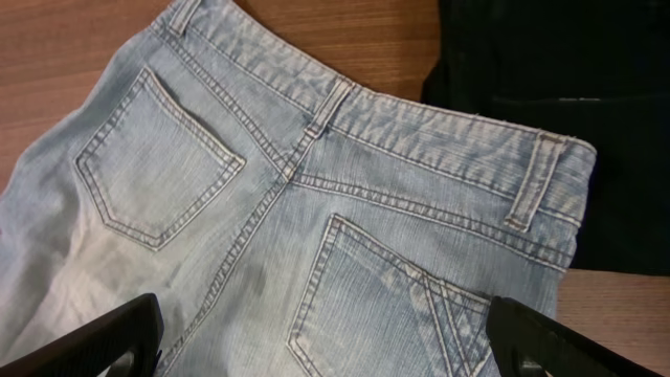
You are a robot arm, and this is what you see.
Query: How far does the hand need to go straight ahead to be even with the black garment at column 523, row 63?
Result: The black garment at column 523, row 63 is 0.161 metres ahead.
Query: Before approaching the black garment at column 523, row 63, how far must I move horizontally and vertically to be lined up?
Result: About 0.123 metres right and 0.054 metres up.
